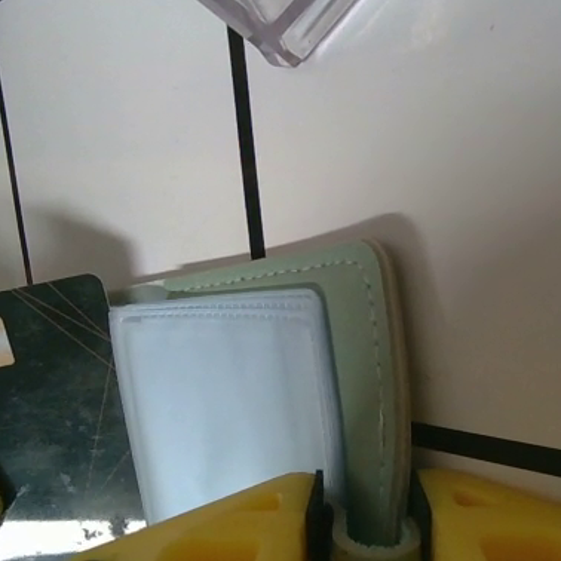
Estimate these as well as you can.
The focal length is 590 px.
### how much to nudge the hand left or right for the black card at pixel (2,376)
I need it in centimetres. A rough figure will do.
left 8 centimetres

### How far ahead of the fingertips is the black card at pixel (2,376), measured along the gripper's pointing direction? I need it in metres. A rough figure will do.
0.04 metres

